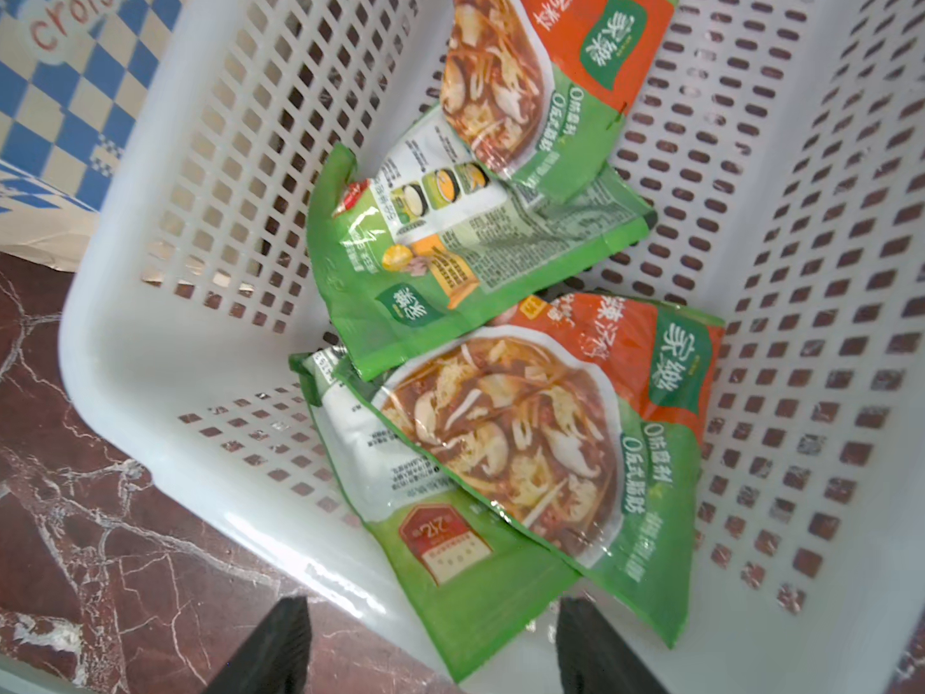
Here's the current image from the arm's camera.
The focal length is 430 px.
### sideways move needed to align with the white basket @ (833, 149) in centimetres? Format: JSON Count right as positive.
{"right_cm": 16.4}

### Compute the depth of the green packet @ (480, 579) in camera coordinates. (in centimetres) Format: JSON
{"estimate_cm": 13.2}

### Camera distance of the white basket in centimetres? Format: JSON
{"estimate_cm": 17.6}

